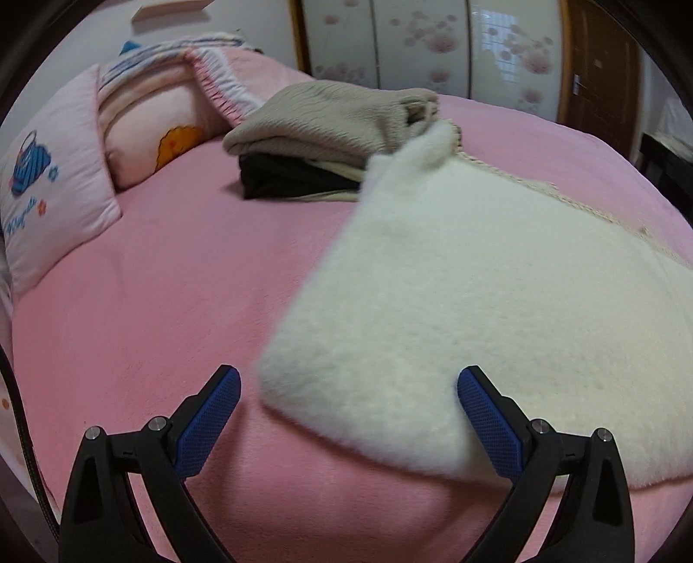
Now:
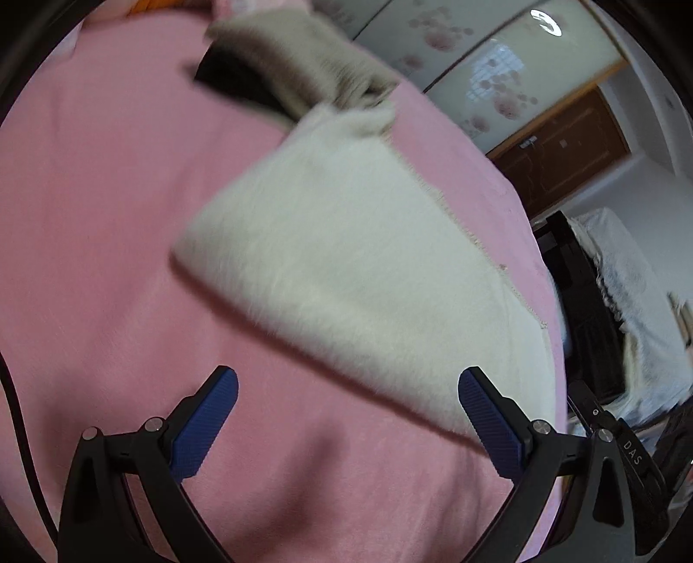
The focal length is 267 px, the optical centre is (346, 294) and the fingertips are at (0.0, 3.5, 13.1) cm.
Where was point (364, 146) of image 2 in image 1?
[443, 175]
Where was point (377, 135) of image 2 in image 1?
[450, 157]
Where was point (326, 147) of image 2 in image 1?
[399, 202]
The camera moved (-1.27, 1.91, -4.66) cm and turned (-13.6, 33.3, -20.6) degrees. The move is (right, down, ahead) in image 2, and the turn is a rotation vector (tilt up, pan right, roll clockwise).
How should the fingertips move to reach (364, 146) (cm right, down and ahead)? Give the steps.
In image 1: (443, 175)
Lens distortion: too large to triangulate
Depth by eye ≈ 24.6 cm
Right of the camera ≈ 1.9 cm
Down from the camera ≈ -15.3 cm
Offset = (right, down, depth) - fingertips = (1.9, -15.3, 24.6) - (0.0, 3.5, 13.1) = (1.9, -18.8, 11.5) cm
Is that point where the fingertips would close? no
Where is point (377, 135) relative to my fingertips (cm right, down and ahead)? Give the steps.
In image 1: (450, 157)
Lens distortion: too large to triangulate
Depth by eye ≈ 26.4 cm
Right of the camera ≈ 3.5 cm
Down from the camera ≈ -18.0 cm
Offset = (right, down, depth) - fingertips = (3.5, -18.0, 26.4) - (0.0, 3.5, 13.1) = (3.5, -21.5, 13.3) cm
Is that point where the fingertips would close? no
